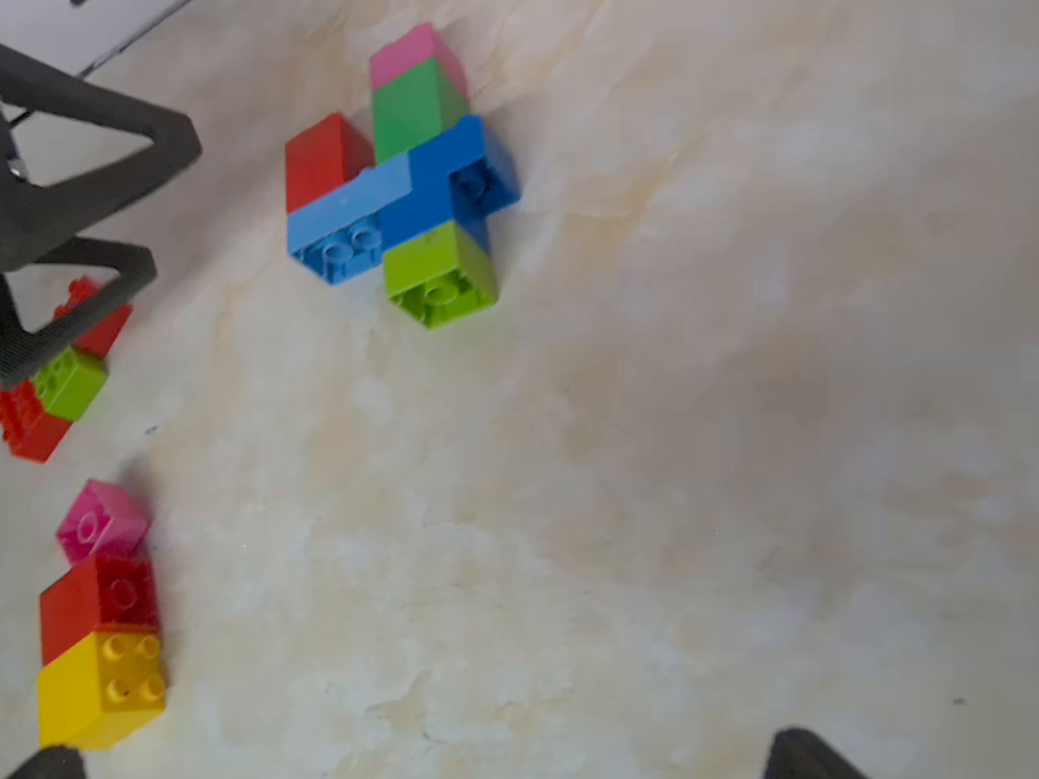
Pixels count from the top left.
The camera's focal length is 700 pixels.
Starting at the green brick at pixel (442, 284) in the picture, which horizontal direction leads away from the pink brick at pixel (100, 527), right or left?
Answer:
right
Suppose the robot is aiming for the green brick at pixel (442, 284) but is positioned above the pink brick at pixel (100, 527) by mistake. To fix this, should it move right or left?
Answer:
right
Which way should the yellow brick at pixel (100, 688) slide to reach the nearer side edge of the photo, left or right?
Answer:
left
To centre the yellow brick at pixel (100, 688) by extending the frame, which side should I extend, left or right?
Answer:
left
